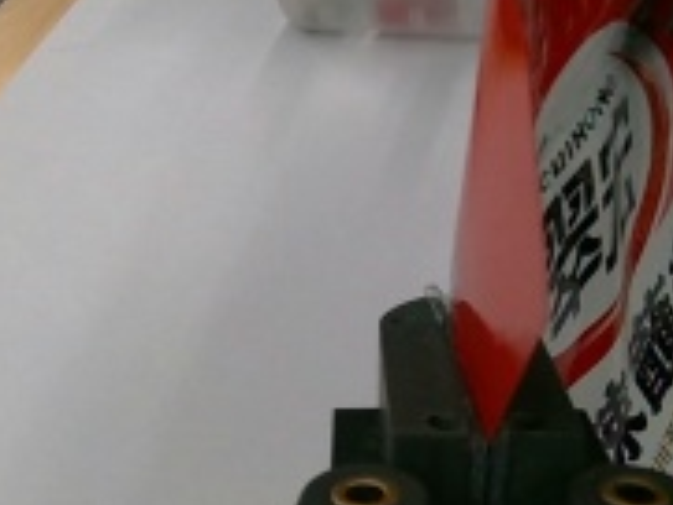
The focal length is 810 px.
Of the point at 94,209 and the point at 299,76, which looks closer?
the point at 94,209

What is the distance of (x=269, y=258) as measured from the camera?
0.352m

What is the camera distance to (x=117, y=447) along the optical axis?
1.011 ft

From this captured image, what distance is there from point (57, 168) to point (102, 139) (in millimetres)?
27

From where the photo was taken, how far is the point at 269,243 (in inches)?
14.05

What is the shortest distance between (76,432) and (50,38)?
0.281 metres

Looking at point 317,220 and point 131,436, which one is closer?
point 131,436

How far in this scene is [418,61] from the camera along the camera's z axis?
41.4 centimetres

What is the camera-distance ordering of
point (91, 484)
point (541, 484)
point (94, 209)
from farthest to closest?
1. point (94, 209)
2. point (91, 484)
3. point (541, 484)

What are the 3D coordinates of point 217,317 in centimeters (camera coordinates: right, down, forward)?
(-4.9, 2.8, 33.8)

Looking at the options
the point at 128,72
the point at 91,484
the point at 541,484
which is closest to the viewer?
the point at 541,484

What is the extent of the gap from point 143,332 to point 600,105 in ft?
0.767

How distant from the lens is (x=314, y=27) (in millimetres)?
444

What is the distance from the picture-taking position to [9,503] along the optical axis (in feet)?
0.995

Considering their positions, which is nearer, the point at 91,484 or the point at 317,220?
the point at 91,484

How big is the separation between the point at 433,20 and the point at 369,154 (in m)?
0.083

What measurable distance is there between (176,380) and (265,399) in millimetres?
40

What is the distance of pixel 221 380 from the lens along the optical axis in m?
0.317

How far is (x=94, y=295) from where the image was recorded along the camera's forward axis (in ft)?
1.185

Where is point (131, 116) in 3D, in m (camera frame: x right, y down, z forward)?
(-0.107, -0.071, 0.436)

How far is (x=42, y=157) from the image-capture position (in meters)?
0.432

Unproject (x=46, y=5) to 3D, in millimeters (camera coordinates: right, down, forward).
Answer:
(-196, -166, 568)

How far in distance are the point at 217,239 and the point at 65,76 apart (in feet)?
0.576
